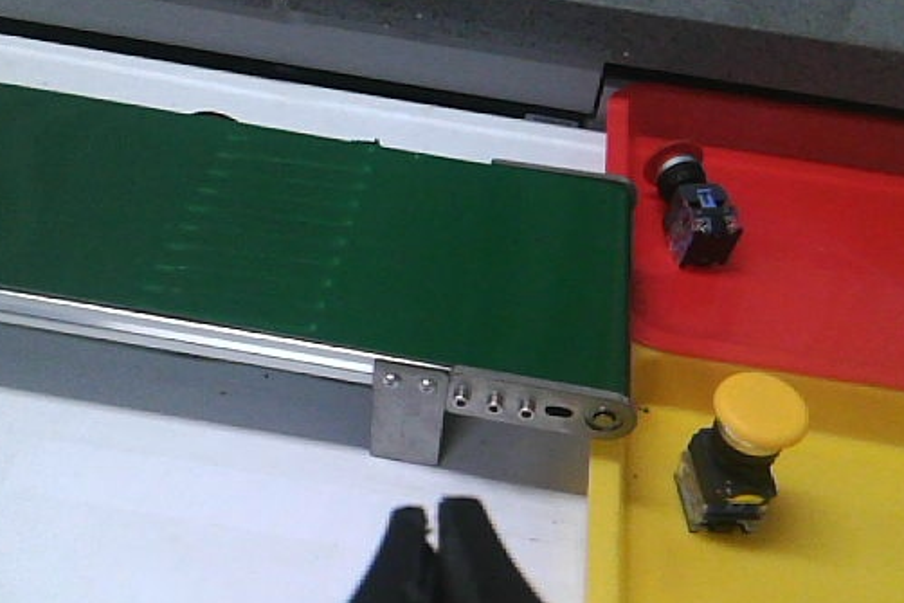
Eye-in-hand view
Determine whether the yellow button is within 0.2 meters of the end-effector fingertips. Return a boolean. false
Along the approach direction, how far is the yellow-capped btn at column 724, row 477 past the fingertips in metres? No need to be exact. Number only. 0.24
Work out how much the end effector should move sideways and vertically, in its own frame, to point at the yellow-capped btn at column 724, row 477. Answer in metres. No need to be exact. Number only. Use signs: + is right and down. +0.12, +0.12
